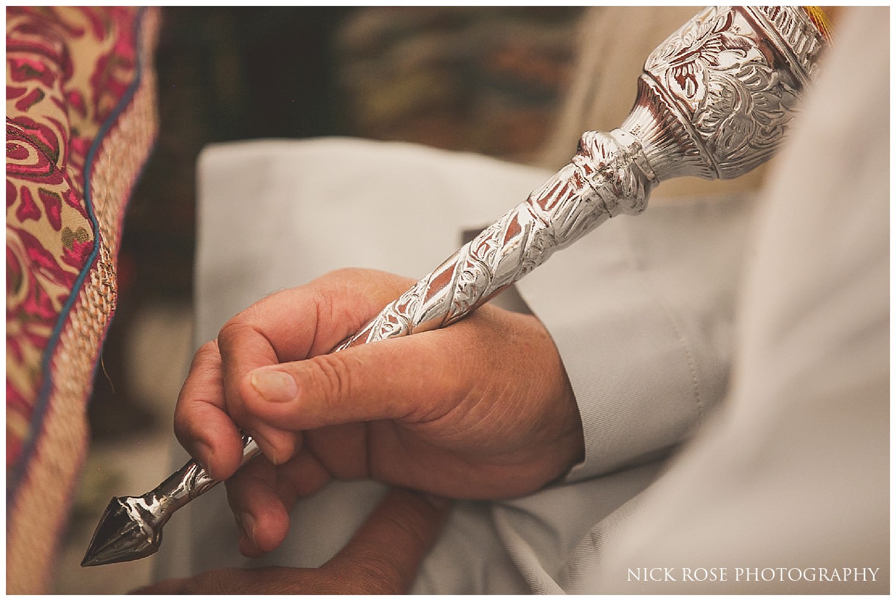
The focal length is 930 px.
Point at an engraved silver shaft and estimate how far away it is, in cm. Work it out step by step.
Pixel: (603, 178)
Edge pixels: (87, 560), (813, 22)
Span in the image = √((813 − 87)² + (560 − 22)²) = 904 px
Real span ≈ 28.0 cm
Depth = focal length × real span / span in the image = 930 × 28.0 / 904 = 28.8 cm
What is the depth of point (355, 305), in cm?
32.8
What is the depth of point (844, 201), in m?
0.281
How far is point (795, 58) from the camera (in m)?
0.275
